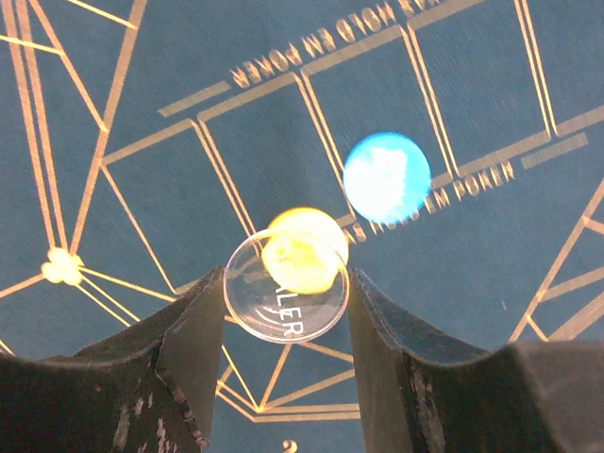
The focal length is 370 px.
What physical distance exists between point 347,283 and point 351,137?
104 mm

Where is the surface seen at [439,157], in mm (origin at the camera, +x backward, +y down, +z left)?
(-219, -43, -80)

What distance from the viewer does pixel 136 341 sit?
0.08 meters

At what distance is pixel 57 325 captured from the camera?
23.5 centimetres

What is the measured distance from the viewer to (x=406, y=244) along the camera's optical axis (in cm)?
23.2

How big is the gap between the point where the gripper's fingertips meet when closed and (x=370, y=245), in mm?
95

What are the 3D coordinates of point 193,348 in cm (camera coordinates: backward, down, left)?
(-9.3, 3.0, 2.8)

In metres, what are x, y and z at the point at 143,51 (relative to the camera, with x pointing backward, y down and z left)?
(-0.197, -0.096, 0.087)

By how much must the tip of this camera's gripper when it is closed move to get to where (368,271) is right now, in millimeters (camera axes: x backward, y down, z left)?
(-87, 7, -46)

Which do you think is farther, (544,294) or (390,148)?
(544,294)

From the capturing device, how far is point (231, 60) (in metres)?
0.20

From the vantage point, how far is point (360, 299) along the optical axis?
10.8cm

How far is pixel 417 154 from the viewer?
21.5 centimetres

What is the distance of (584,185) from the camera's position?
0.23m

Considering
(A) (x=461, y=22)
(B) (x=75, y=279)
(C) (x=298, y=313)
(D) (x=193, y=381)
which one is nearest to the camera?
(D) (x=193, y=381)

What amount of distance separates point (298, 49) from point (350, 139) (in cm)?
5.6

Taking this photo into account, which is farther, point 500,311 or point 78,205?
point 500,311

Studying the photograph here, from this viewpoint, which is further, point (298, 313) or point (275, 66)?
point (275, 66)

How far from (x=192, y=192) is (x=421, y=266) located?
149mm

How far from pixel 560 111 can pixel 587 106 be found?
1.7 cm

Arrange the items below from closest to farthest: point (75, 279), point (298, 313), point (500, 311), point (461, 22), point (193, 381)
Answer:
point (193, 381) < point (298, 313) < point (461, 22) < point (75, 279) < point (500, 311)

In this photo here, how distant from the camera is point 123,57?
0.648 ft

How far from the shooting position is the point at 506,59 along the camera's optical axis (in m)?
0.21

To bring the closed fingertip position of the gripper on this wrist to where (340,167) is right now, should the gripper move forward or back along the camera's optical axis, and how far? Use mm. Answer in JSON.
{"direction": "forward", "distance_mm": 69}

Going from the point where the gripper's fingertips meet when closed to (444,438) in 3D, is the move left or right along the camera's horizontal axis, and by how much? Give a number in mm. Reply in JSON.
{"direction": "right", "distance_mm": 25}

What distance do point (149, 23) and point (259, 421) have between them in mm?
259

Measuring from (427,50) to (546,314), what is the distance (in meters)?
0.19
